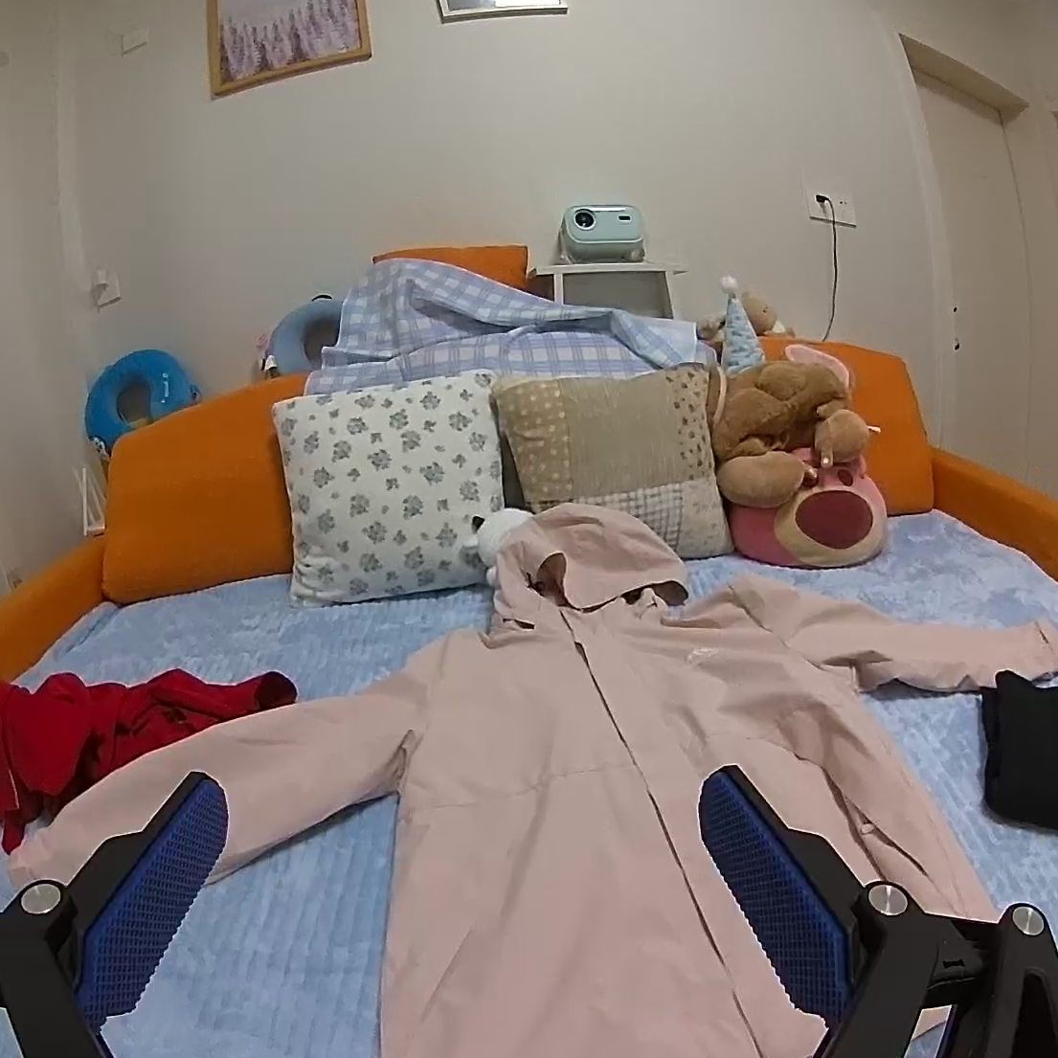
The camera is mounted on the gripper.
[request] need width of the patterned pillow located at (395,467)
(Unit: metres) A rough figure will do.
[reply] 0.37 metres
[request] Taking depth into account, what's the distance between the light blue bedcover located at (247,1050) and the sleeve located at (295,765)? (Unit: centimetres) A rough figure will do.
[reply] 28 centimetres
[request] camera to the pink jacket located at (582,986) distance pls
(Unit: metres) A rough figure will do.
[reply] 0.31 metres
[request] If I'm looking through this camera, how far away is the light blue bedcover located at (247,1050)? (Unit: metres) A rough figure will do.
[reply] 0.32 metres
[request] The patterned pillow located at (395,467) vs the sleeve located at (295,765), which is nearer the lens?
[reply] the sleeve
